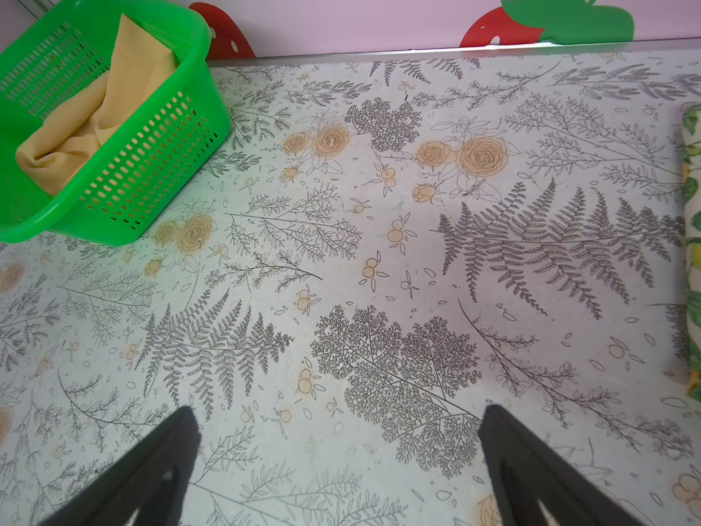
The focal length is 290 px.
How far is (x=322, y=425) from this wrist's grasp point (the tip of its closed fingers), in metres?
0.134

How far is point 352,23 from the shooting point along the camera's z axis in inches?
13.69

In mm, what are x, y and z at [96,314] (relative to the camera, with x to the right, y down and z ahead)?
(-273, 51, 307)

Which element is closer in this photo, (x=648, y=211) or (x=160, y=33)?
(x=648, y=211)

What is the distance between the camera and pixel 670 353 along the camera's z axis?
0.182 meters

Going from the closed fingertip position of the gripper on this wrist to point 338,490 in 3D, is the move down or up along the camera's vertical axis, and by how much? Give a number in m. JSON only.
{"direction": "down", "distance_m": 0.092}

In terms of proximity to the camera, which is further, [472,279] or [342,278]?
[342,278]

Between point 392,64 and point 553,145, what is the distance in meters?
0.185

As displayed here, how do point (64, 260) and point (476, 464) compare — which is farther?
point (64, 260)

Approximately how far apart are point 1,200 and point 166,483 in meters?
0.383

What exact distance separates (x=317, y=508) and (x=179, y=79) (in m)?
0.334

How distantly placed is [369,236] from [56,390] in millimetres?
340

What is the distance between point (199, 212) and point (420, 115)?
0.832ft

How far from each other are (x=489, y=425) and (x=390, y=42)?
0.393 meters

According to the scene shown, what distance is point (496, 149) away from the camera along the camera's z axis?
25.8cm

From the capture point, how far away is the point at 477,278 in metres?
0.224

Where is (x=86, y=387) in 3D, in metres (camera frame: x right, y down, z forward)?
(-0.255, 0.112, 0.276)

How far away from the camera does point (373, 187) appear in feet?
0.903

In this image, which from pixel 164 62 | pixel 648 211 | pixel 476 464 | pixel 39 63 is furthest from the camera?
pixel 39 63

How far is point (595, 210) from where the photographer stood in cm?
22.1

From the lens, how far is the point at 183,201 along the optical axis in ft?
1.096

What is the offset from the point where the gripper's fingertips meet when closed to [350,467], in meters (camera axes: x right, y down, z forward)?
(0.003, 0.080, 0.105)

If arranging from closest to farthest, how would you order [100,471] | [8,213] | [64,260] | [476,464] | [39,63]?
1. [476,464]
2. [100,471]
3. [8,213]
4. [64,260]
5. [39,63]

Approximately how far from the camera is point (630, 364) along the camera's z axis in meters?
0.185

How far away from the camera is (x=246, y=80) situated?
0.386 m

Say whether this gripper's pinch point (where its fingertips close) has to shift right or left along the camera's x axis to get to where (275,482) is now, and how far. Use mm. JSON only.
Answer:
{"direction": "left", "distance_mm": 50}

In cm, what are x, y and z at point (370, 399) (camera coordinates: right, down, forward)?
(1.4, 9.0, 21.3)
